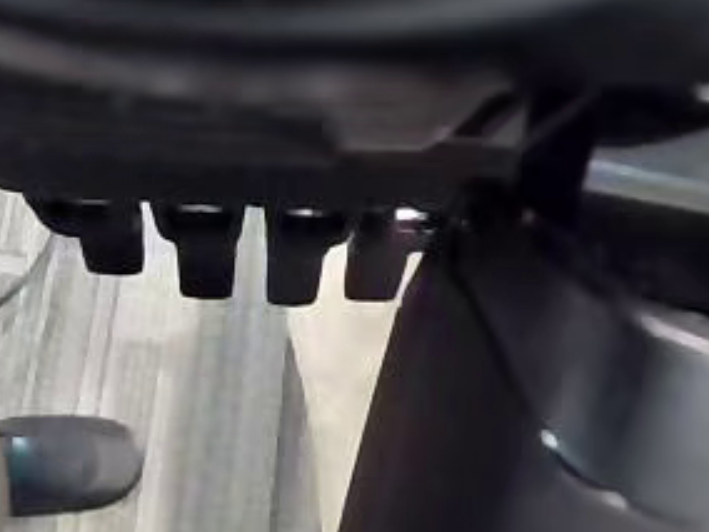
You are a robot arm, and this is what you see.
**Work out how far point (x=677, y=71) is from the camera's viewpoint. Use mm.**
55

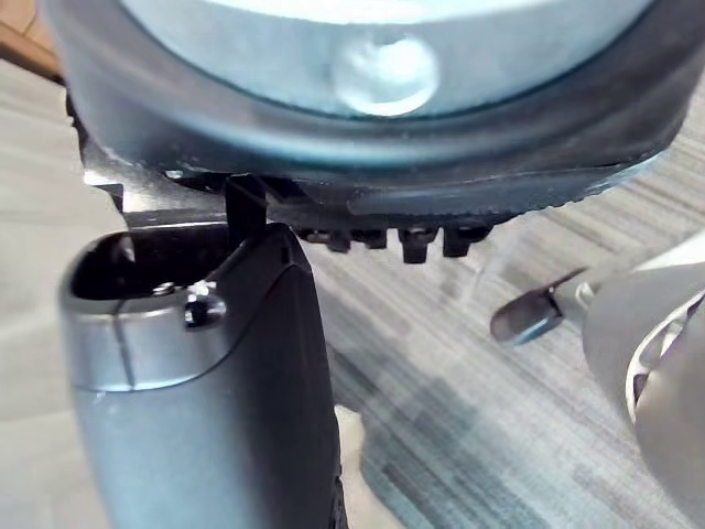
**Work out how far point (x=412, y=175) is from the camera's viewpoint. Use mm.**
56

